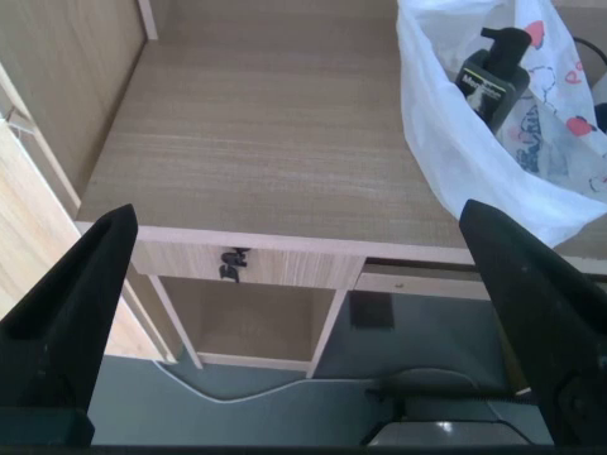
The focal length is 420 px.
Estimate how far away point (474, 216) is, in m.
0.120
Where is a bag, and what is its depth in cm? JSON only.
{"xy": [460, 139], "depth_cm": 39.1}
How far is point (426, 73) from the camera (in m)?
0.423
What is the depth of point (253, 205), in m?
0.459
